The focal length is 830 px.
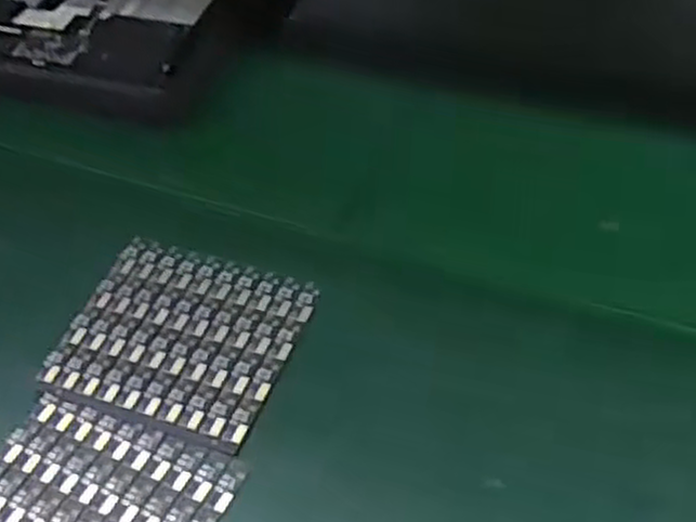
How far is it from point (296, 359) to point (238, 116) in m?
0.17

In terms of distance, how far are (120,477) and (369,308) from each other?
12.0 cm

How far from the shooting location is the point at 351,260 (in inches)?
15.22

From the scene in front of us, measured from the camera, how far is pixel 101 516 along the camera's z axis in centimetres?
33.1

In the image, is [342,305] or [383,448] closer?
[383,448]

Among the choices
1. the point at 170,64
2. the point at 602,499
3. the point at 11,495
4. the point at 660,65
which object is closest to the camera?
the point at 602,499

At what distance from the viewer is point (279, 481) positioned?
12.70 inches

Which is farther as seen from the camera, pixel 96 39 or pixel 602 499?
pixel 96 39

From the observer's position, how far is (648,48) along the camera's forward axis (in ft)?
2.55

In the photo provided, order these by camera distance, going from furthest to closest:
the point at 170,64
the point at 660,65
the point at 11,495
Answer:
the point at 660,65, the point at 170,64, the point at 11,495

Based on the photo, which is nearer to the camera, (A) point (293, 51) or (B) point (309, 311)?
(B) point (309, 311)

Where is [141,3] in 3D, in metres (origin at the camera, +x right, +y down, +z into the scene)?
(-0.117, -0.148, 0.517)

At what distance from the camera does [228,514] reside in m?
0.32

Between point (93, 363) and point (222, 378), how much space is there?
0.196 feet

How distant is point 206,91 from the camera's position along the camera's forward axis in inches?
18.65

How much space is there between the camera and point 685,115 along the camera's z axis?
0.78 m

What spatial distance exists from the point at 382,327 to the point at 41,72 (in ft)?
0.82

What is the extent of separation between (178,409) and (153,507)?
0.04m

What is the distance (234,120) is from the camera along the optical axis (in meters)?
0.47

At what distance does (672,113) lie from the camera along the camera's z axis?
31.18 inches

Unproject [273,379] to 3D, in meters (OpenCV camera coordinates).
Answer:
(-0.030, 0.050, 0.353)

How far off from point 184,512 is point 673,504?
0.19m

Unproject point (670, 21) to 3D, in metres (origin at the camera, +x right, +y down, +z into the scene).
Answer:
(0.295, -0.219, 0.744)
